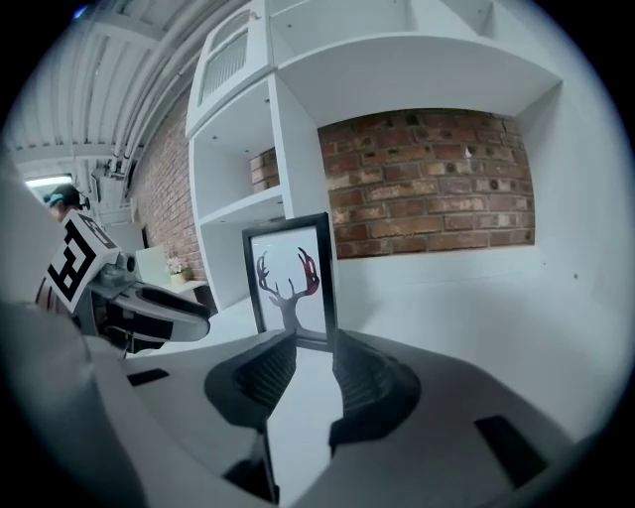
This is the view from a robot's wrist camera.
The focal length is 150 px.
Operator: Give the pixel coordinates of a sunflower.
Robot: no sunflower visible
